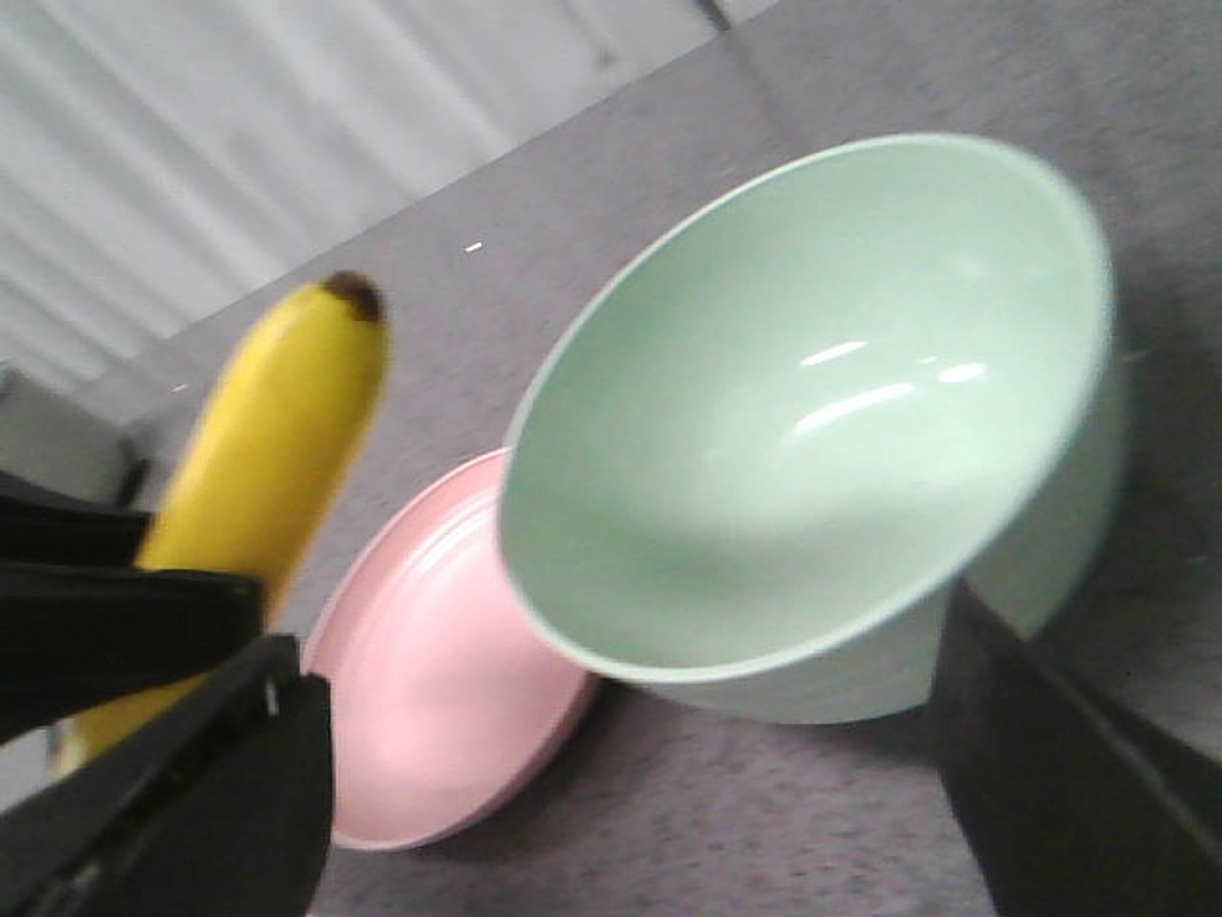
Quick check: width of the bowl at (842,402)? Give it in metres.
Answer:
0.192
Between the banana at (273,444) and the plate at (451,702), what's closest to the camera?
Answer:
banana
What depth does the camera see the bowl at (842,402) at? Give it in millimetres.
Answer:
359
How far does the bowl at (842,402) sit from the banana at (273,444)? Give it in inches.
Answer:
8.4
